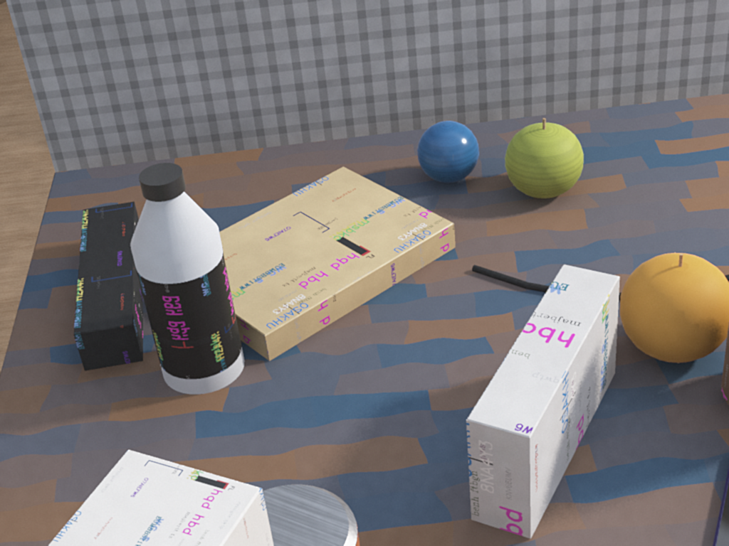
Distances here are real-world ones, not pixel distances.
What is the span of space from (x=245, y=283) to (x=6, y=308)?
1570 millimetres

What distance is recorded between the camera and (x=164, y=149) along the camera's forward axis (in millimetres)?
1208

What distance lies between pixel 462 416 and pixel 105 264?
33.0 cm

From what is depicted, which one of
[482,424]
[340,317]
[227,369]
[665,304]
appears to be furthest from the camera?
[340,317]

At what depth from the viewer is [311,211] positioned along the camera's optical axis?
3.333 ft

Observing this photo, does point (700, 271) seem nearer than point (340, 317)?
Yes

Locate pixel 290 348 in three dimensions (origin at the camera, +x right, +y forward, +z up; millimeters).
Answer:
(-58, 906, -58)

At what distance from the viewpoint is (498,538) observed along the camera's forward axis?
0.736m

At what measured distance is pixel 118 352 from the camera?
35.49 inches

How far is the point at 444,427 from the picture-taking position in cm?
82.1

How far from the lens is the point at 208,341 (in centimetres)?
84.8

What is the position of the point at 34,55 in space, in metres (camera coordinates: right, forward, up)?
(-0.322, 1.136, 0.213)

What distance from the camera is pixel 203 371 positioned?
0.861 m

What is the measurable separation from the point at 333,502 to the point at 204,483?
12.6 cm

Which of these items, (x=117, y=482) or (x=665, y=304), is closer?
(x=117, y=482)

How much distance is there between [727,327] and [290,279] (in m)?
0.338

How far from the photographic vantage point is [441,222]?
98.3 centimetres
